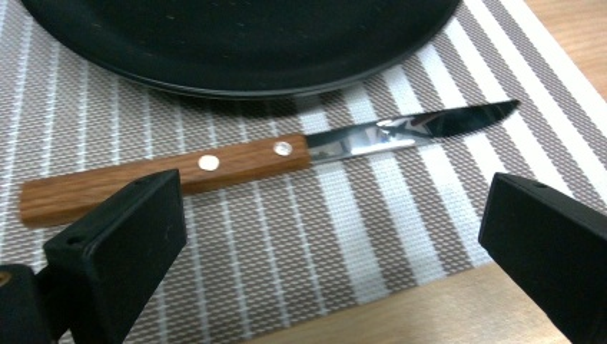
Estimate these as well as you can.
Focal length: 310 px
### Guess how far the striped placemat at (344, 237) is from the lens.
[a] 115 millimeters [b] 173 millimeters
a

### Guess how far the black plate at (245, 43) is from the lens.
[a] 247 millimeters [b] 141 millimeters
b

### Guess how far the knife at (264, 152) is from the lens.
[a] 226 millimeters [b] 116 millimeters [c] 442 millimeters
b

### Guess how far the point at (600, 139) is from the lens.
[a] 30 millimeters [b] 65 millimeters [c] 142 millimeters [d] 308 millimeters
c

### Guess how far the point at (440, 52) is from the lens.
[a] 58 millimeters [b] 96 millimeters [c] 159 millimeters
c

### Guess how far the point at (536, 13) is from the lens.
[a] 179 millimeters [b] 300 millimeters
a

